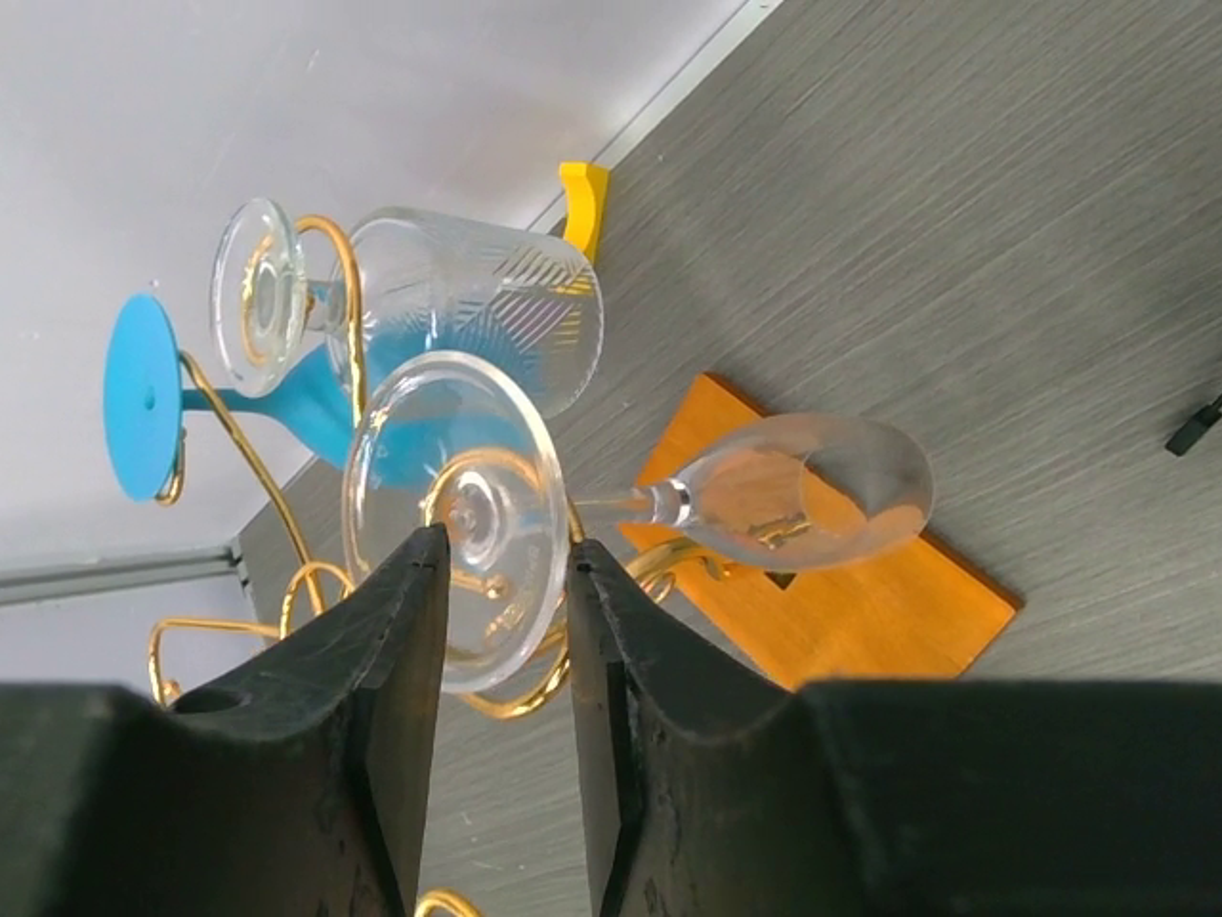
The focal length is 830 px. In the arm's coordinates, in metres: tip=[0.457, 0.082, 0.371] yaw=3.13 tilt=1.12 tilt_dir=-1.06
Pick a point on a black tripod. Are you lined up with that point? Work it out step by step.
Black tripod: at (1209, 415)
Where the gripper would land if lowered vertically: (538, 551)
Error right in the image ≈ 0.066 m
Error up in the image ≈ 0.041 m
Image right, in the arm's axes = (cos(yaw), sin(yaw)) = (cos(3.13), sin(3.13)) = (-1.000, 0.012)
Image up, in the arm's axes = (-sin(yaw), cos(yaw)) = (-0.012, -1.000)
Move = error right · image right + error up · image up = 0.066 · (-1.000, 0.012) + 0.041 · (-0.012, -1.000) = (-0.066, -0.040) m
New position = tip + move = (0.457, 0.082) + (-0.066, -0.040) = (0.391, 0.042) m
Length of the move = √((-0.066)² + (-0.040)²) = 0.077 m
Lined up (within 0.02 m)? 0.077 ≥ 0.02, so no
